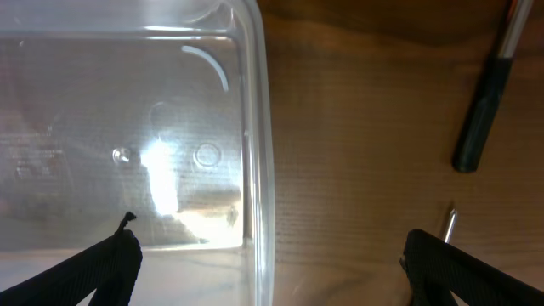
How far away is the black handle seen at (491, 84) from the hand's fingertips (centimetres)? Just the number.
19.5

How far away is the container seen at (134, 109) from the hand's fingertips (centimetres)? Just the number.
14.5

